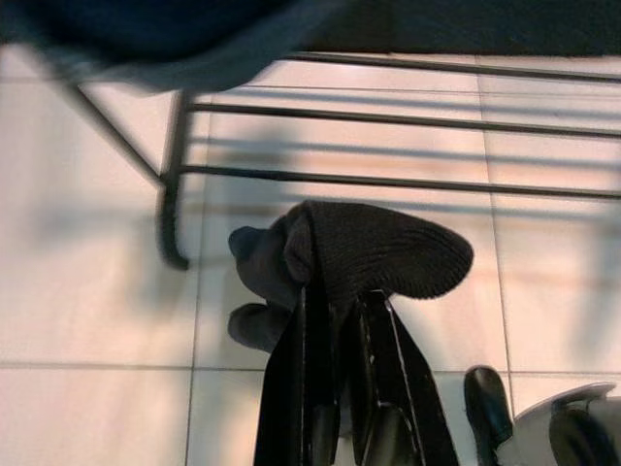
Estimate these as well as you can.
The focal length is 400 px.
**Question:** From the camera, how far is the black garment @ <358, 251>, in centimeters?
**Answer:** 9.2 centimeters from the camera.

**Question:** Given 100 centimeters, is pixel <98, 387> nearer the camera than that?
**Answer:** yes

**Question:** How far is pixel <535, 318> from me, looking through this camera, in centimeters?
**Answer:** Maybe 69.7 centimeters.

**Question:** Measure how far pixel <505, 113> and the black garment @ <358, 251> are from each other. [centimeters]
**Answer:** About 81.9 centimeters, straight-line.

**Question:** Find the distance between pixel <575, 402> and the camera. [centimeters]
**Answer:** 38.2 centimeters, roughly.

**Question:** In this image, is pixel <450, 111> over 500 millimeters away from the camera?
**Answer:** yes

